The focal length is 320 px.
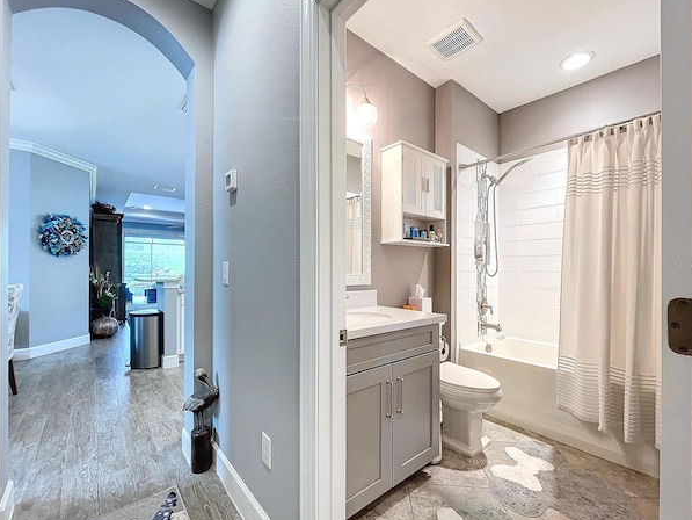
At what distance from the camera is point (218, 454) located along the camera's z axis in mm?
1774

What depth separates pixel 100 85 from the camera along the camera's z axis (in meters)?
2.84

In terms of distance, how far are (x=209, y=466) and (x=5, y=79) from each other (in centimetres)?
217

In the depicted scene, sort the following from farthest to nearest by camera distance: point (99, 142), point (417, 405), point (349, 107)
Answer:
1. point (99, 142)
2. point (349, 107)
3. point (417, 405)

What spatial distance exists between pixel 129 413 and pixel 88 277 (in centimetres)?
361

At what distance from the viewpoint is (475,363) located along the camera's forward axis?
2.57 metres

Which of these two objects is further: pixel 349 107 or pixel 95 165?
pixel 95 165

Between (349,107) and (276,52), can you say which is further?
(349,107)

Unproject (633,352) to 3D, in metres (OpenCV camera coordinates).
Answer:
(1.67, 0.54, 1.85)

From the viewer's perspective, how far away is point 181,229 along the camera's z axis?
9767 millimetres

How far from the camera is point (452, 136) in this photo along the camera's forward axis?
2694 millimetres

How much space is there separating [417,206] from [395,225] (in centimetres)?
25

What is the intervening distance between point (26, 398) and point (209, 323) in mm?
2285

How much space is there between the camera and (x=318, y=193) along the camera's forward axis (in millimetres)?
1067

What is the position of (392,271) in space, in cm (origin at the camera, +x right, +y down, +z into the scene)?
(35, 9, 243)

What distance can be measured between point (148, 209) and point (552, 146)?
8.34 metres

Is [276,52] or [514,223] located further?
[514,223]

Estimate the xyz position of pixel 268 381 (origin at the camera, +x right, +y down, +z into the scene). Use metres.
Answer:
(-0.32, 0.50, 1.31)

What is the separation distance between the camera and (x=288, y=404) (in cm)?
117

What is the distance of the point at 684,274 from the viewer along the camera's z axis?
0.46 m

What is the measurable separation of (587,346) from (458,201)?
140 centimetres

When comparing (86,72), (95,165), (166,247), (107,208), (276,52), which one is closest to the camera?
(276,52)

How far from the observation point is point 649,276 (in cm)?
185
